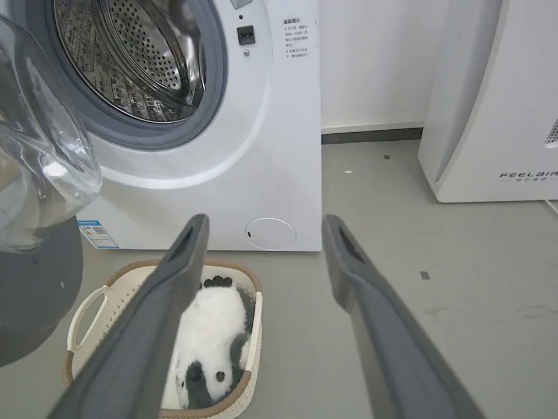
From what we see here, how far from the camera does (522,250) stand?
648 millimetres

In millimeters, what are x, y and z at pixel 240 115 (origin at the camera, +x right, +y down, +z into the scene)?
(-64, -156, 466)

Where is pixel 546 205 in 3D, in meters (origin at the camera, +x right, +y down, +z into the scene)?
(0.661, -0.010, 0.728)

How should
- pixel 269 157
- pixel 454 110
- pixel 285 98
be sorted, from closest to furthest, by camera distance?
pixel 285 98, pixel 269 157, pixel 454 110

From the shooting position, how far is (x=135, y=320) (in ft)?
0.219

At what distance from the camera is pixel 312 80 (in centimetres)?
40.1

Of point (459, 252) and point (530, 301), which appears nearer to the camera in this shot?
point (530, 301)

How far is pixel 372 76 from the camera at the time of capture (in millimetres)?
869

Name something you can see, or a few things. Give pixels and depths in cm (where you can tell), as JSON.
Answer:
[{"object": "panda plush", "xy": [215, 326], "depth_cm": 45.4}, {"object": "white basket", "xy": [87, 302]}]

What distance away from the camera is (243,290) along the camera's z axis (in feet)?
1.713

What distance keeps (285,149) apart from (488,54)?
0.418 meters

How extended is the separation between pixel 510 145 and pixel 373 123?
1.396 ft

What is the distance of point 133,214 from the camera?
24.91 inches

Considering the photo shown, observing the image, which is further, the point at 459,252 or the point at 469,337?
the point at 459,252

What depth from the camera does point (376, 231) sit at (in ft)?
2.420

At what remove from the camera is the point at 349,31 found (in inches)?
31.16

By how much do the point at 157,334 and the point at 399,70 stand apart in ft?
3.210

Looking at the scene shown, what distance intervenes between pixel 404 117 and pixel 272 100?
0.687 m
